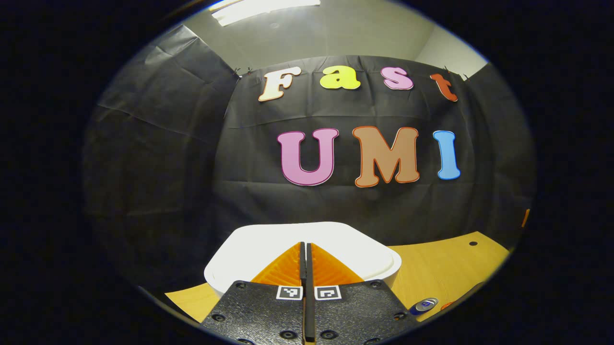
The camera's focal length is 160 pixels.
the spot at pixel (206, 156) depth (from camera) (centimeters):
67.2
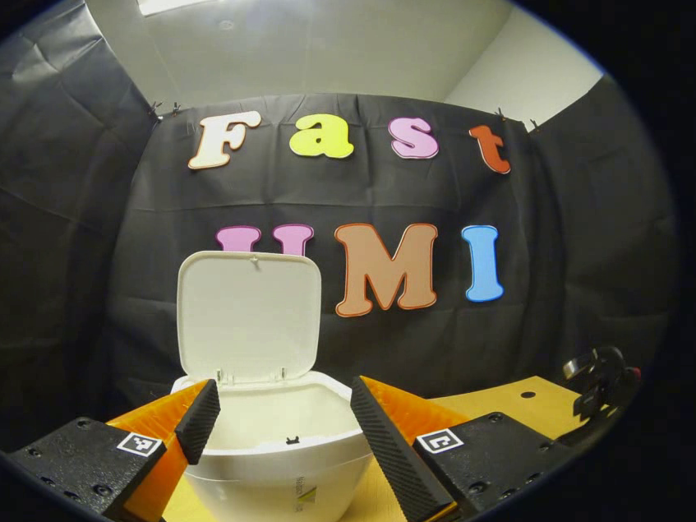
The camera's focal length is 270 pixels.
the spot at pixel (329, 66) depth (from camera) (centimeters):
139.3
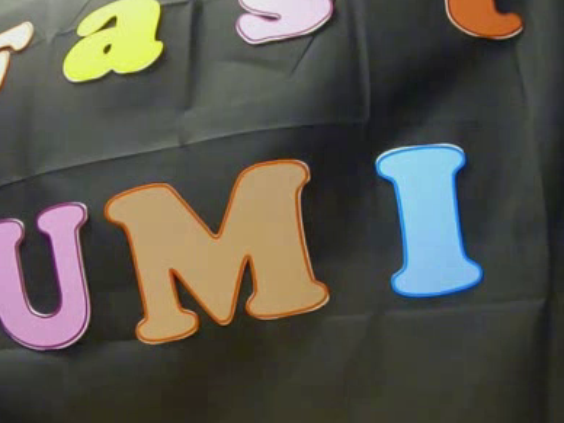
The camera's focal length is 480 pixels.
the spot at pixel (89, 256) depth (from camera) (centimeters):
91.1
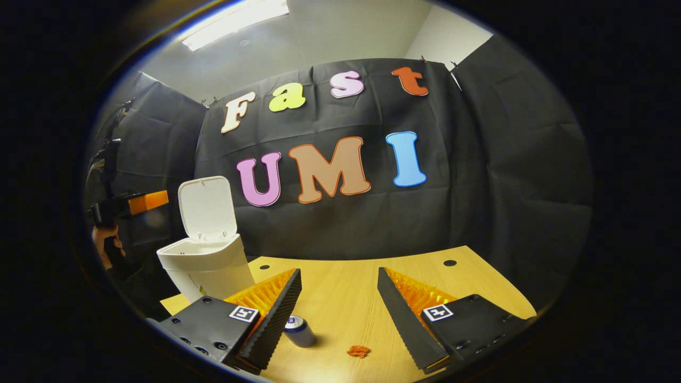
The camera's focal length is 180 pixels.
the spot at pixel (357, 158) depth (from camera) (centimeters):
83.6
